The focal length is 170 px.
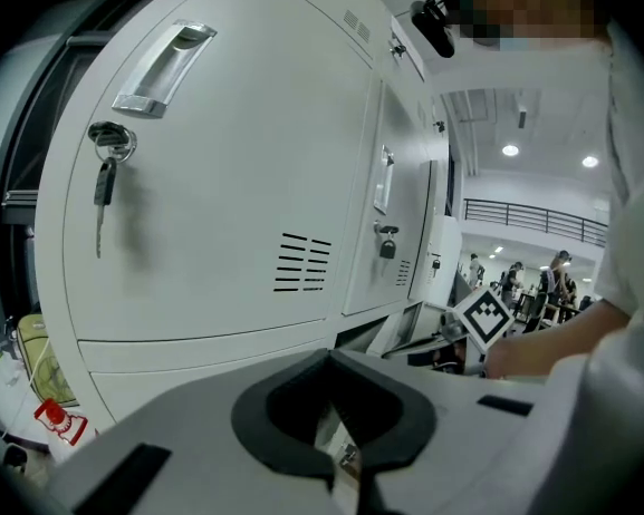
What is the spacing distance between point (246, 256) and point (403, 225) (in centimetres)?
31.0

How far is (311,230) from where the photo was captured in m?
0.18

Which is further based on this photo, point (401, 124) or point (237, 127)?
point (401, 124)

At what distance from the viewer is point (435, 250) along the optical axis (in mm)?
544

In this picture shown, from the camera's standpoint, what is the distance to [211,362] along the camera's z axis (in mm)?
124

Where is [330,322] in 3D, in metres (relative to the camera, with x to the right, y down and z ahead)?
(0.012, 0.092, 0.226)

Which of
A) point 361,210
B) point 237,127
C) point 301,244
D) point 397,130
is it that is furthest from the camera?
point 397,130

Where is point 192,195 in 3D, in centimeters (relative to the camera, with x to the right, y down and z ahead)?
(-9.2, -4.5, 10.1)

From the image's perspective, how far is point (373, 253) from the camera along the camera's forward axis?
26.0 cm

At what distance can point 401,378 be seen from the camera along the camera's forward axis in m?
0.06

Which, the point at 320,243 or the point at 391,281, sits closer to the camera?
the point at 320,243

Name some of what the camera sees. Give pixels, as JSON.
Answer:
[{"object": "hanging key", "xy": [103, 173]}]

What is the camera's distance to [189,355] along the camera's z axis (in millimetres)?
110

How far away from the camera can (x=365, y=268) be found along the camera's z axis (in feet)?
0.83

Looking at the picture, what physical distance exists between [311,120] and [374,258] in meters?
0.21

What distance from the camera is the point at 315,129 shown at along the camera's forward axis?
0.16 meters

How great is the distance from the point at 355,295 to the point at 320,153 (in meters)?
0.20

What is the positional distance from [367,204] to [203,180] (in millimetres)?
199
